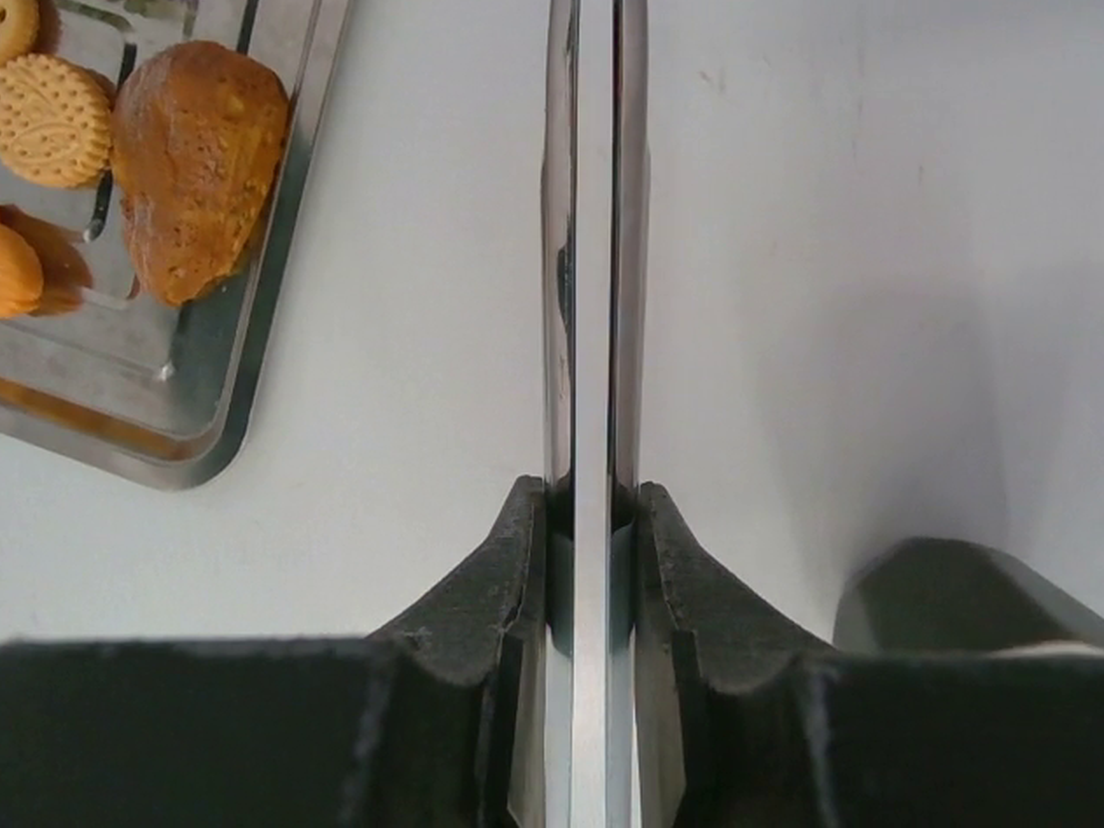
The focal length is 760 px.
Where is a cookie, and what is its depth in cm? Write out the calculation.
Position in the image: (46, 105)
Endpoints: (45, 55), (45, 184)
Span in pixels = 184 - 55 = 129 px
Actual span ≈ 4.7 cm
Distance = focal length · actual span / span in pixels = 760 · 4.7 / 129 = 27.7 cm
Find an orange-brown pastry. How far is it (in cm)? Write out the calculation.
Position in the image: (200, 114)
Endpoints: (140, 278), (231, 51)
Span in pixels = √((231 - 140)² + (278 - 51)²) = 245 px
Actual span ≈ 9.3 cm
Distance = focal length · actual span / span in pixels = 760 · 9.3 / 245 = 28.8 cm
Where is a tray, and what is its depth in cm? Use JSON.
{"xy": [112, 380], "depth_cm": 31.0}
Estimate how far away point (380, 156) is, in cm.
28.4
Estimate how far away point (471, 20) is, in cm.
27.3
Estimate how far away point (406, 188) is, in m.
0.285
